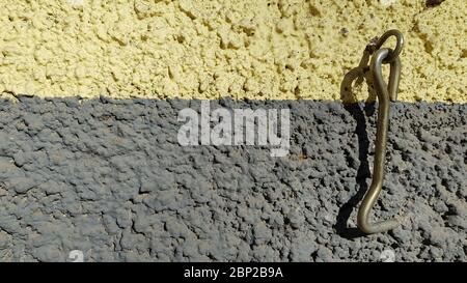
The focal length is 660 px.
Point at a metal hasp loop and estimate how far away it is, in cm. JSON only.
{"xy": [382, 130], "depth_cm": 40.8}
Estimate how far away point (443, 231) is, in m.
0.440
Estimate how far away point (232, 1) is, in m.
0.410
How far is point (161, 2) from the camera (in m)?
0.400
